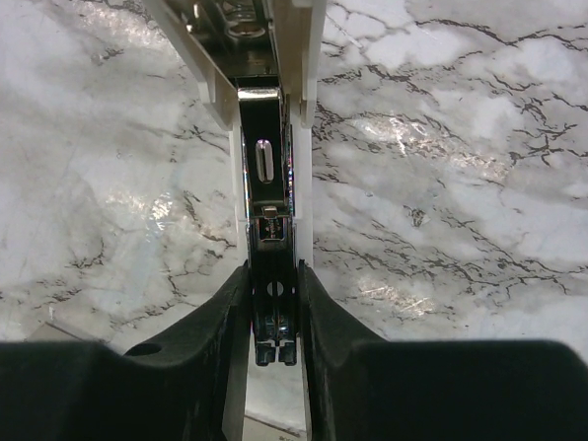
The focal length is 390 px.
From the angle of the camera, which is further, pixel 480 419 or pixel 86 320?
pixel 86 320

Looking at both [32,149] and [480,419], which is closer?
[480,419]

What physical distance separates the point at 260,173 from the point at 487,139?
9.1cm

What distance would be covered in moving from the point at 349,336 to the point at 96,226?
0.123 meters

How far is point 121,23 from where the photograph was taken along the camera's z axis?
140 mm

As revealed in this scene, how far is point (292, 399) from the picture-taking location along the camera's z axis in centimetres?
17.7

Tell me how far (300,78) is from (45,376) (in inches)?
3.71

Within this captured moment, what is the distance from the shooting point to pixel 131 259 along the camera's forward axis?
0.531ft

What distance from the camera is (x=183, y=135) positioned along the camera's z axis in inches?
5.88

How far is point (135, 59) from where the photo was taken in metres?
0.143

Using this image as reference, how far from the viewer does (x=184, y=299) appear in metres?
0.166

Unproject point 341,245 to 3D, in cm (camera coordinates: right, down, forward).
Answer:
(1.9, 1.0, 15.9)

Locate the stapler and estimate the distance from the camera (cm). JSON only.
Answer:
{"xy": [265, 175], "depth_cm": 11.7}

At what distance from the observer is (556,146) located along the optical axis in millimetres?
148

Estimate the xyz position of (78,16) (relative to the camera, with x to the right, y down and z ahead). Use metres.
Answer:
(-0.078, -0.074, 0.140)

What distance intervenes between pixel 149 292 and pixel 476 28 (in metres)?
0.164

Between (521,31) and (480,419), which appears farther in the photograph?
(521,31)

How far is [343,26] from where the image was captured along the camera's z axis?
0.139 meters
